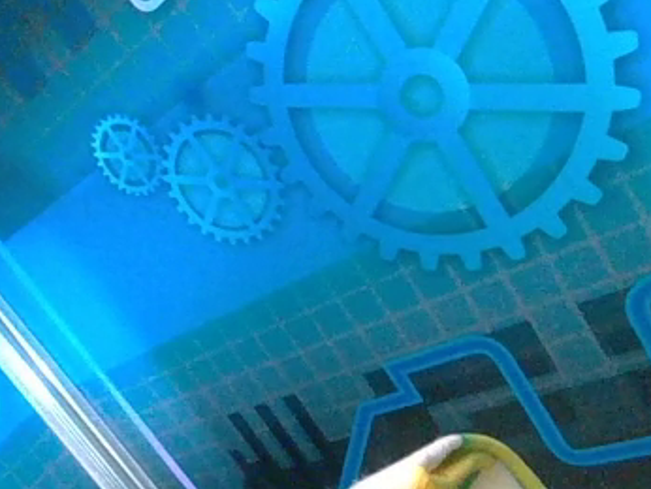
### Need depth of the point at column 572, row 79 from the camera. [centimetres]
Close to 50.3 centimetres.

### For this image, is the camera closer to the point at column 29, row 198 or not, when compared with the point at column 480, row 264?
no

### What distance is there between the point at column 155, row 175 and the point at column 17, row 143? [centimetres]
approx 17.0 centimetres

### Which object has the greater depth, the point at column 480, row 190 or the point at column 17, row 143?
I think the point at column 17, row 143.

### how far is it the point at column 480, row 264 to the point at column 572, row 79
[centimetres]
About 16.0 centimetres apart.

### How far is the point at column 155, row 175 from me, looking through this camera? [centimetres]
Looks like 69.5 centimetres.

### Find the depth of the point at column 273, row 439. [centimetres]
Roughly 79.8 centimetres from the viewpoint.

